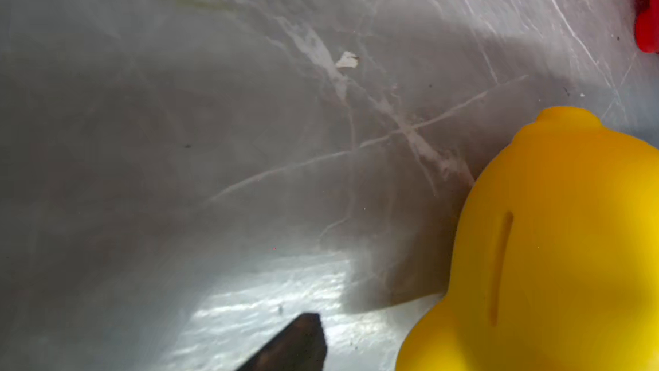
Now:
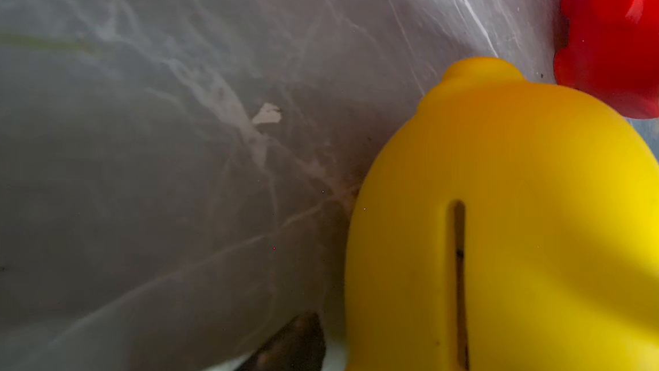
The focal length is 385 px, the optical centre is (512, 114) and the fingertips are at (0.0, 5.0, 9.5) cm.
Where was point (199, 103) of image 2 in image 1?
[298, 49]
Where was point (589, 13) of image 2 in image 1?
out of view
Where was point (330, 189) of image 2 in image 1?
[397, 124]
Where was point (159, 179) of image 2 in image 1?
[273, 101]
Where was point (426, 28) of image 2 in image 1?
out of view
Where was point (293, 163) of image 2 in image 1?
[367, 100]
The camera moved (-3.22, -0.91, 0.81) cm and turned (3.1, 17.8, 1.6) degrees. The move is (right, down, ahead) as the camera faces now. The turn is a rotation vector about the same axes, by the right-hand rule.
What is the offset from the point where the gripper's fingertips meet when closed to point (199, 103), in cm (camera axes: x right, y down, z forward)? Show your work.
In image 1: (298, 49)
Lens distortion: small
Corrected for the turn = (298, 49) rotated by (-3.1, -17.8, -1.6) degrees = (102, 65)
Shift in x = 102 - 199 = -97 px
Pixels from centre = 102 - 512 = -410 px
Depth = (focal length · move right - pixels from centre · move ahead) / shift = (385 · (-3.22) - (-410) · 0.81) / (-97) = (-1239.7 - (-332.1)) / (-97) = -907.6 / (-97) = 9.4 cm
Right of the camera = (x - centre x) · depth / focal length = (199 - 512) · 9.4 / 385 = -7.6 cm
Down from the camera = (y - centre y) · depth / focal length = (103 - 114) · 9.4 / 385 = -0.3 cm
Offset = (right, down, depth) - fingertips = (-7.6, -0.3, 9.4) - (0.0, 5.0, 9.5) = (-7.6, -5.3, -0.1) cm
Would the fingertips close on that exact spot? no
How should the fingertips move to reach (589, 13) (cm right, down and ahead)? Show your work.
In image 1: out of view, so can't triangulate
Depth by eye ≈ 24.2 cm
Right of the camera ≈ 4.8 cm
Down from the camera ≈ -6.0 cm
Offset = (right, down, depth) - fingertips = (4.8, -6.0, 24.2) - (0.0, 5.0, 9.5) = (4.8, -11.0, 14.7) cm
Would the fingertips close on that exact spot? no
